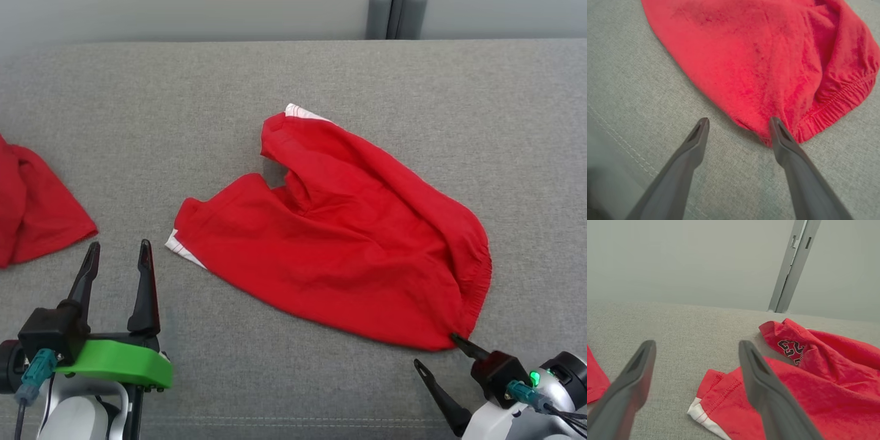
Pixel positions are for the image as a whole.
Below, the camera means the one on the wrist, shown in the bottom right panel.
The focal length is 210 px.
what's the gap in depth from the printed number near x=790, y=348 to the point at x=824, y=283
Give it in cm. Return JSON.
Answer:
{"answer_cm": 51}
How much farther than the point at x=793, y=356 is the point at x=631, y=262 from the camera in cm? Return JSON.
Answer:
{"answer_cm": 36}
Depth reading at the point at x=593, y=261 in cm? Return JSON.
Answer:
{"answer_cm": 63}
